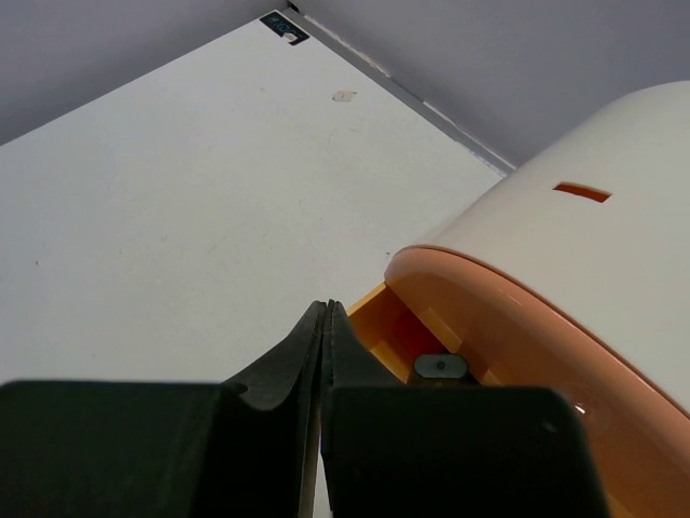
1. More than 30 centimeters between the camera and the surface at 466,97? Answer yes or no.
yes
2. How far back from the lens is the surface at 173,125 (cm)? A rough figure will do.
About 59 centimeters.
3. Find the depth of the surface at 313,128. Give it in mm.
Around 561 millimeters.
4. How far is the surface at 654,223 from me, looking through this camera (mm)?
I'd say 152 millimeters.
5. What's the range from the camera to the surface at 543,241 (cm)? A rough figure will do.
It's roughly 16 centimeters from the lens.
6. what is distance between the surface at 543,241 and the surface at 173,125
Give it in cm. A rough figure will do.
About 57 centimeters apart.
